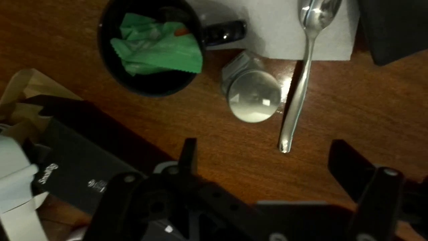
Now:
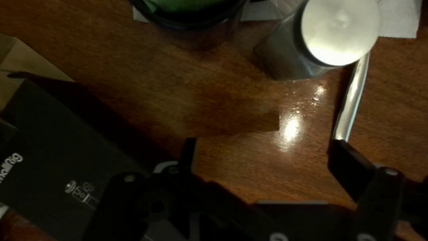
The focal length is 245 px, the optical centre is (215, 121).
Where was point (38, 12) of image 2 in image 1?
[47, 47]
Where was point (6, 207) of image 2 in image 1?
[47, 192]
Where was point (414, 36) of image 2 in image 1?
[348, 58]
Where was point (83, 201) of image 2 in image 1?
[100, 191]
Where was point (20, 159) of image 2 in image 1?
[56, 167]
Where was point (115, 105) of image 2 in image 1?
[115, 115]
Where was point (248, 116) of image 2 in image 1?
[217, 121]
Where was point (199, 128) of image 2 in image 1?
[180, 131]
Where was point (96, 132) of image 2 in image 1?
[104, 149]
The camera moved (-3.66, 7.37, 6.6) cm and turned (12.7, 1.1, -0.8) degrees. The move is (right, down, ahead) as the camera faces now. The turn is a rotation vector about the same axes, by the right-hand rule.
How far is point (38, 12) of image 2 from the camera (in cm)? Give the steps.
Same point in image 1: (47, 47)
Lens distortion: small
Corrected for the turn = (47, 47) rotated by (-12.7, -1.1, 0.8) degrees = (48, 101)
Disparity in y = 101 - 12 = 89 px
Pixels from centre = 101 - 121 = -20 px
Depth = (focal length * move down - pixels from centre * move ahead) / disparity = (245 * 7.37 - (-20) * 6.6) / 89 = (1805.65 - (-132)) / 89 = 1937.65 / 89 = 21.8 cm
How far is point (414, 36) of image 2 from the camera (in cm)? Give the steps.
Same point in image 1: (348, 58)
Lens distortion: small
Corrected for the turn = (348, 58) rotated by (-12.7, -1.1, 0.8) degrees = (339, 116)
Disparity in y = 116 - 36 = 80 px
Pixels from centre = 116 - 121 = -5 px
Depth = (focal length * move down - pixels from centre * move ahead) / disparity = (245 * 7.37 - (-5) * 6.6) / 80 = (1805.65 - (-33)) / 80 = 1838.65 / 80 = 23.0 cm
